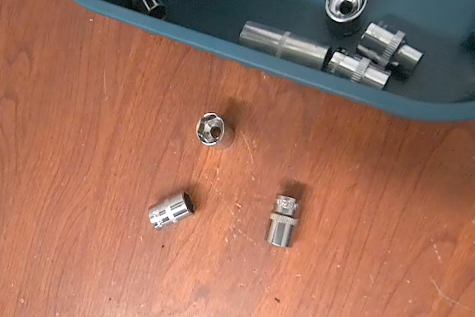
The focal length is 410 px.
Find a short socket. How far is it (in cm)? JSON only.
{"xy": [166, 213], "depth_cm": 24.2}
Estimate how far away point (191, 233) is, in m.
0.25
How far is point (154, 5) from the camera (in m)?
0.24
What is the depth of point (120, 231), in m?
0.27
